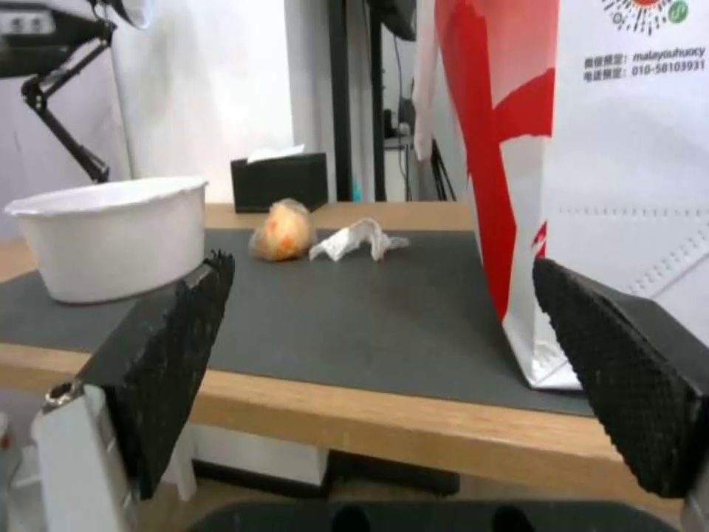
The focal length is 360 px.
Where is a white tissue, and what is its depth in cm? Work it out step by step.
Position in the image: (348, 239)
Endpoints: (323, 240), (407, 239)
Size in pixels = sqrt((407 - 323)^2 + (240 - 239)^2) = 84 px
Actual size ≈ 12.5 cm
Distance from the camera = focal length * actual size / size in pixels = 360 * 12.5 / 84 = 53.6 cm
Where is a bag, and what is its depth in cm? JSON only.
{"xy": [580, 98], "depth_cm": 21.6}
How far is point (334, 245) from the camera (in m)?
0.521
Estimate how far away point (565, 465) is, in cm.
20.8
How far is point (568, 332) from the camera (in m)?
0.104
